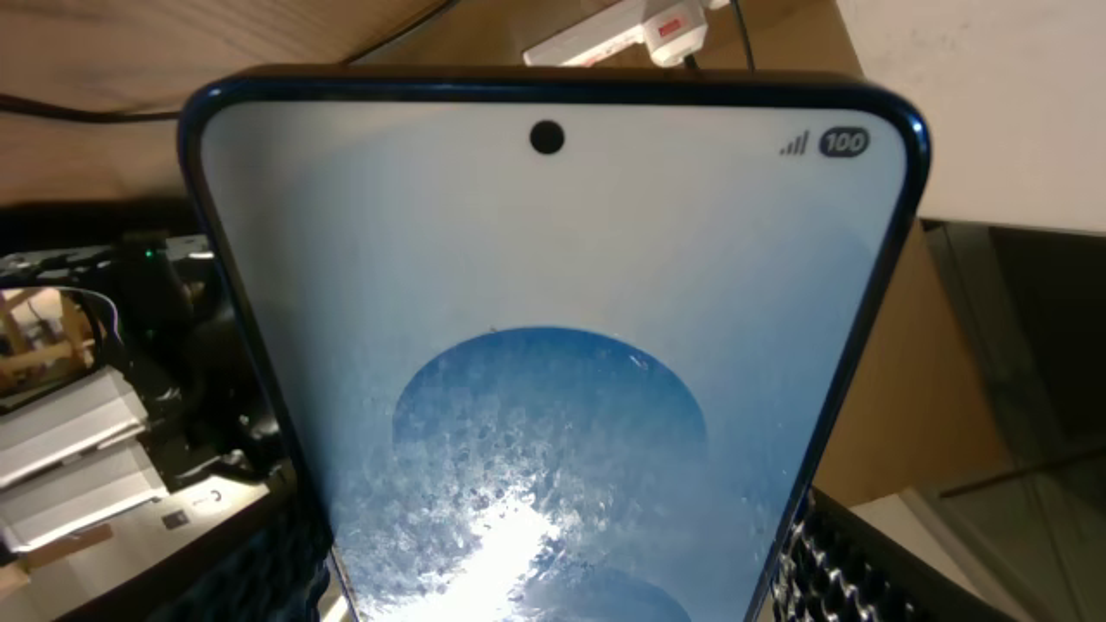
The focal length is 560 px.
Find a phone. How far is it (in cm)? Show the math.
Location: (559, 260)
Edges: (250, 343), (861, 347)
Size in the image = sqrt((861 - 250)^2 + (347 - 343)^2) = 611 px
Actual size ≈ 8.0 cm
Distance = focal length * actual size / size in the image = 560 * 8.0 / 611 = 7.3 cm
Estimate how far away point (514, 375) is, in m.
0.08
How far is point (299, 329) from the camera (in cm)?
7.3
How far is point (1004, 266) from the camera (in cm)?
103.6
